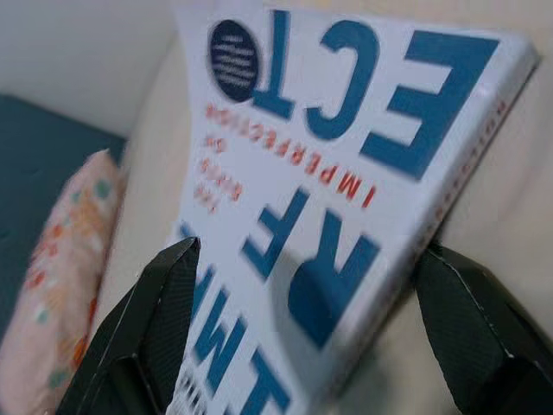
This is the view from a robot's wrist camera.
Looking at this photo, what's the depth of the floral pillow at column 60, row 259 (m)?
0.736 m
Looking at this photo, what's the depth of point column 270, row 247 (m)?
0.132 m
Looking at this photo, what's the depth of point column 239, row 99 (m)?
0.158 m
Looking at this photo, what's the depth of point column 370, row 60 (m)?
0.105 m
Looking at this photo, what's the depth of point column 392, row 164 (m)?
0.096 m
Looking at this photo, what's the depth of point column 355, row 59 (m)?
0.109 m
